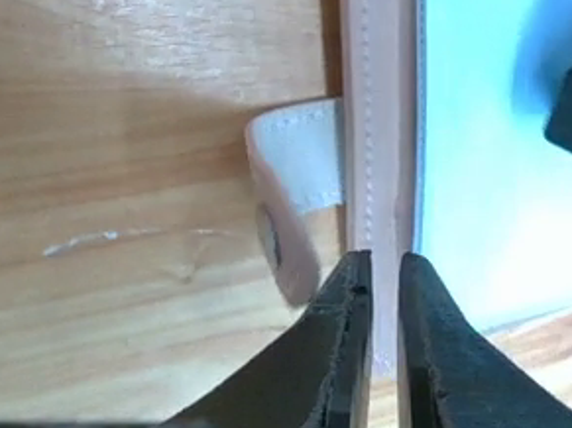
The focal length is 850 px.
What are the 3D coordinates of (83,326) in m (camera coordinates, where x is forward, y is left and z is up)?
(0.157, 0.035, -0.020)

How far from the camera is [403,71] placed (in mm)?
161

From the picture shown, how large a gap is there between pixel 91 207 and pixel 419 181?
6.3cm

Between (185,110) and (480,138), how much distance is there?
6.1 centimetres

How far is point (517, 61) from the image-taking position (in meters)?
0.167

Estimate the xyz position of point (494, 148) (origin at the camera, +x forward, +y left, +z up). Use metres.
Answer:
(0.173, -0.044, 0.014)

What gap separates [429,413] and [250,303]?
8.9cm

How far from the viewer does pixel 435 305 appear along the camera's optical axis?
11.4 centimetres

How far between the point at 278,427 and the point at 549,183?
4.83 inches

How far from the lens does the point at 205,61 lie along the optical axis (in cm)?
14.8

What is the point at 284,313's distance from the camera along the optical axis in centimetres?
17.3

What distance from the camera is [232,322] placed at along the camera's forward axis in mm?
169

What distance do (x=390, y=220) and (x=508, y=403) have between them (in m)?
0.090

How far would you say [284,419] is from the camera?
0.080 m

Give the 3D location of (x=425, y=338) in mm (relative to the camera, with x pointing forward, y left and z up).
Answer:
(102, -17, -15)

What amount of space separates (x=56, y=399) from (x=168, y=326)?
2.3 centimetres

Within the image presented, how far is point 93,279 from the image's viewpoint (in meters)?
0.154

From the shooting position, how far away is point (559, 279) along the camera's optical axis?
19.4cm
